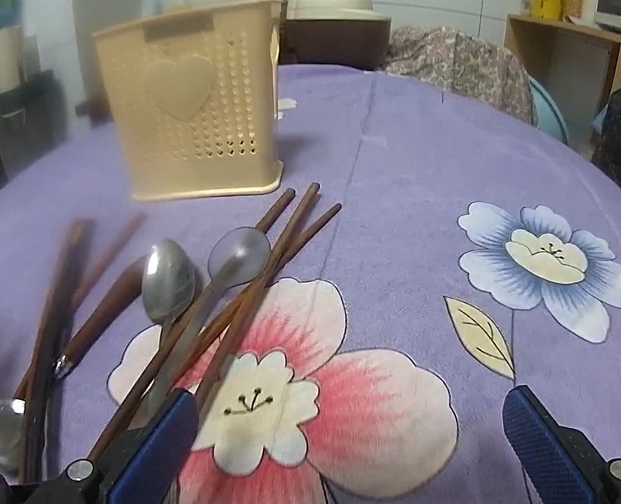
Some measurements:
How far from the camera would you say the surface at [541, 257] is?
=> approximately 0.228 meters
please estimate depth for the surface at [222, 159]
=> approximately 0.291 meters
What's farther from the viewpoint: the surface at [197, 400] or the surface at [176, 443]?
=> the surface at [197, 400]
